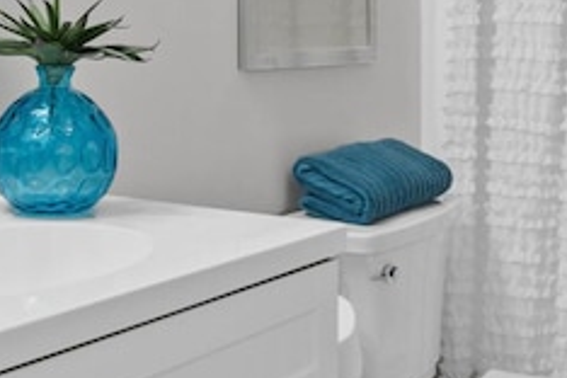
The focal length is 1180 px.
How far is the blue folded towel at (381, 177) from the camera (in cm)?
214.3
